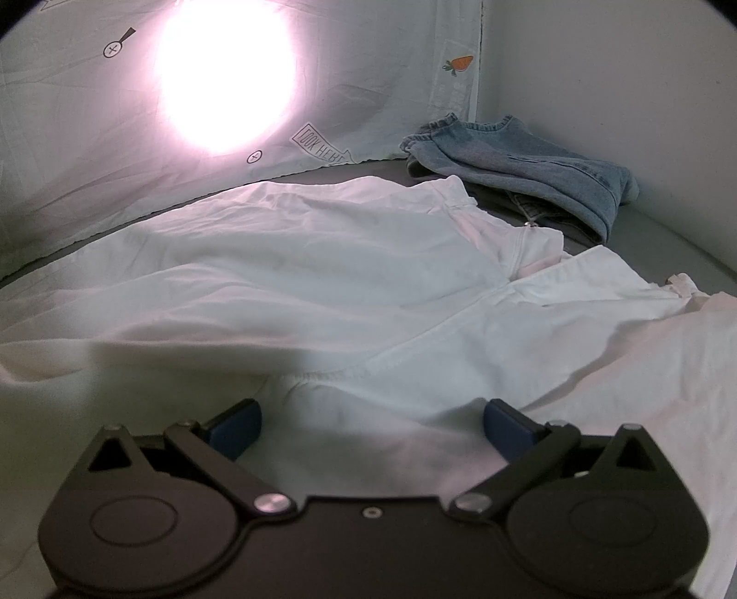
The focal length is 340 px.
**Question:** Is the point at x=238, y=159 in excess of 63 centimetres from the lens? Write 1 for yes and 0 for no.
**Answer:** 0

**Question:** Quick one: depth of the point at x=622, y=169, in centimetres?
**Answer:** 35.3 centimetres.

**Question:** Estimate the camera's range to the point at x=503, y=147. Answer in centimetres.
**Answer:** 46.4 centimetres.

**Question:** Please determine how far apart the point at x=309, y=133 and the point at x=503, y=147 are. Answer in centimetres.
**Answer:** 30.7 centimetres.

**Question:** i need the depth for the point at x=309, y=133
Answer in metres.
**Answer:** 0.486 metres.

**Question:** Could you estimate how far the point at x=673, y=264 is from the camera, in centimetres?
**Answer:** 30.7 centimetres.

